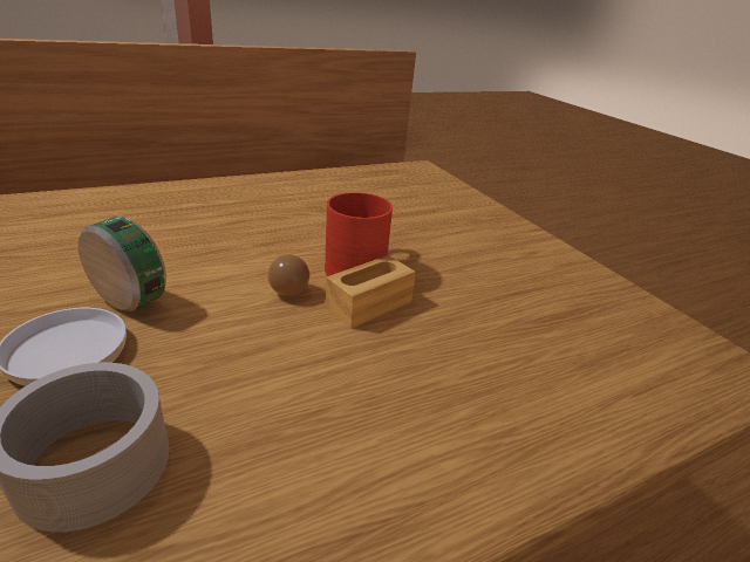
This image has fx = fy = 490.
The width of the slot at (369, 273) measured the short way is 2 cm.
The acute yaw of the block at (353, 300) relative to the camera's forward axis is 46°.
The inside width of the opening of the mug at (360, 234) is 7 cm.
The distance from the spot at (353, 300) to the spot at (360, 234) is 8 cm.
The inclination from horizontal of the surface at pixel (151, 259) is 66°.
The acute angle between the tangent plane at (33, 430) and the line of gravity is 0°.
